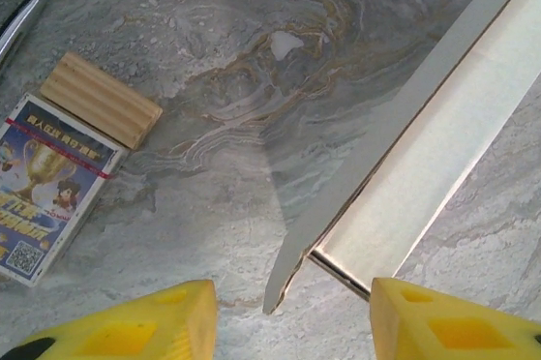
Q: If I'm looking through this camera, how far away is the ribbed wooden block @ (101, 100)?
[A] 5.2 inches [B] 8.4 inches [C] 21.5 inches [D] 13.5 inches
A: [B] 8.4 inches
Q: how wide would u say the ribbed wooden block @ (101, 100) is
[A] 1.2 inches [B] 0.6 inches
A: [A] 1.2 inches
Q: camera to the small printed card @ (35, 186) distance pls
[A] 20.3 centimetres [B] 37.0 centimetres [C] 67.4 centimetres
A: [A] 20.3 centimetres
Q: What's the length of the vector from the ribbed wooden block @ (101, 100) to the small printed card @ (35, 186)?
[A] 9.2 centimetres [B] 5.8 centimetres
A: [B] 5.8 centimetres
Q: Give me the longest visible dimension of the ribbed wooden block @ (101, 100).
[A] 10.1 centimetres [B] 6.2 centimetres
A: [B] 6.2 centimetres
